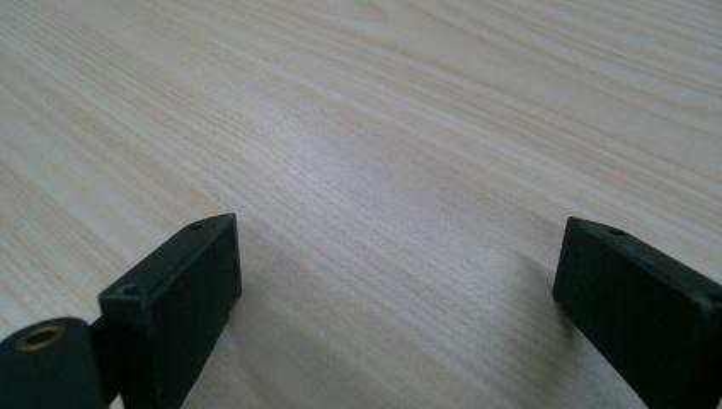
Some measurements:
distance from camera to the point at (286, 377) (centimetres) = 9
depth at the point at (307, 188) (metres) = 0.12
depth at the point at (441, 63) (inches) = 6
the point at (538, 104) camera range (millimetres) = 132
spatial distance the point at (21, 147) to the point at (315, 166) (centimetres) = 10
